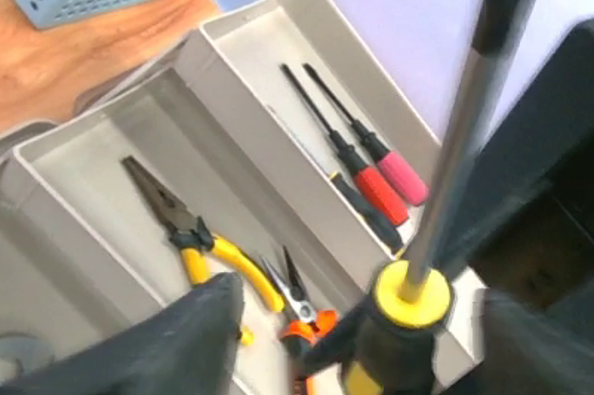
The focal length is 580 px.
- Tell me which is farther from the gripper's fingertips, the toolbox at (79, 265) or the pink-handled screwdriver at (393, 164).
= pink-handled screwdriver
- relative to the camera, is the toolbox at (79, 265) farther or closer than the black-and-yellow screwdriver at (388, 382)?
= farther
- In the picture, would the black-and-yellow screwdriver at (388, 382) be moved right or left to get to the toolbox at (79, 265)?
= left
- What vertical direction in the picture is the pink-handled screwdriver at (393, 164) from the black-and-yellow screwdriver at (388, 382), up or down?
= up
